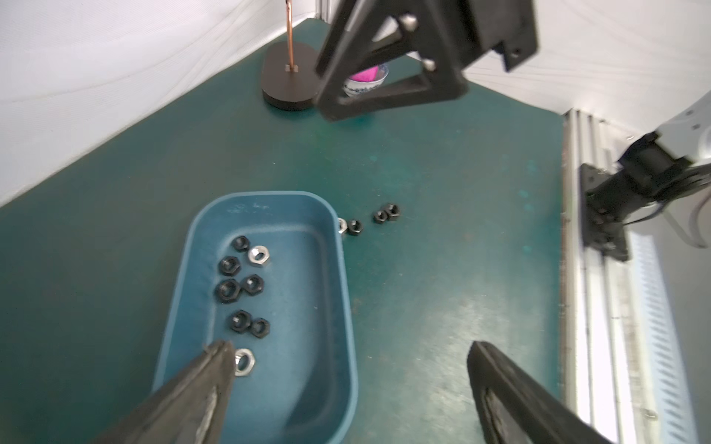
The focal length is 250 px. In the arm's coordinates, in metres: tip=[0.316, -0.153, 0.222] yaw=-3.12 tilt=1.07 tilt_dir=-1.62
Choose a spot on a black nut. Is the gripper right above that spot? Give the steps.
Black nut: at (240, 319)
Spot straight below the gripper: (326, 381)
Gap right in the image ≈ -0.100 m
Gap up in the image ≈ 0.055 m
Image right, in the arm's axes = (cos(yaw), sin(yaw)) = (cos(-3.12), sin(-3.12)) = (-1.000, -0.022)
Image up, in the arm's axes = (-sin(yaw), cos(yaw)) = (0.022, -1.000)
Move = gap right × image right + gap up × image up = -0.100 × (-1.000, -0.022) + 0.055 × (0.022, -1.000) = (0.101, -0.053) m
New position = tip + move = (0.316, -0.153) + (0.101, -0.053) = (0.417, -0.206) m
Length of the move = √(0.101² + (-0.053)²) = 0.114 m
Lined up (within 0.02 m)? 0.114 ≥ 0.02, so no
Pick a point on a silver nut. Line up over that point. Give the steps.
Silver nut: at (243, 353)
Spot straight below the gripper: (326, 381)
Gap right in the image ≈ -0.089 m
Gap up in the image ≈ 0.023 m
Image right, in the arm's axes = (cos(yaw), sin(yaw)) = (cos(-3.12), sin(-3.12)) = (-1.000, -0.022)
Image up, in the arm's axes = (-sin(yaw), cos(yaw)) = (0.022, -1.000)
Move = gap right × image right + gap up × image up = -0.089 × (-1.000, -0.022) + 0.023 × (0.022, -1.000) = (0.090, -0.021) m
New position = tip + move = (0.316, -0.153) + (0.090, -0.021) = (0.406, -0.174) m
Length of the move = √(0.090² + (-0.021)²) = 0.092 m
Lined up before the move (within 0.02 m)? 0.092 ≥ 0.02, so no
